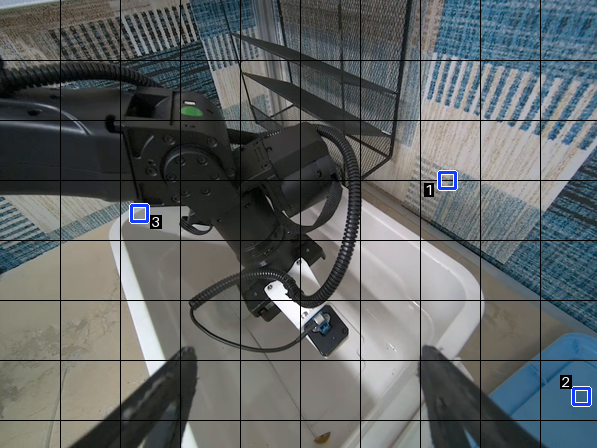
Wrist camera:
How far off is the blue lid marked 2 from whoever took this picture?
About 273 mm.
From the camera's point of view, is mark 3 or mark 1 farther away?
Mark 1 is the farther one.
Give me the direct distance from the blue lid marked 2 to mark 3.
About 545 mm apart.
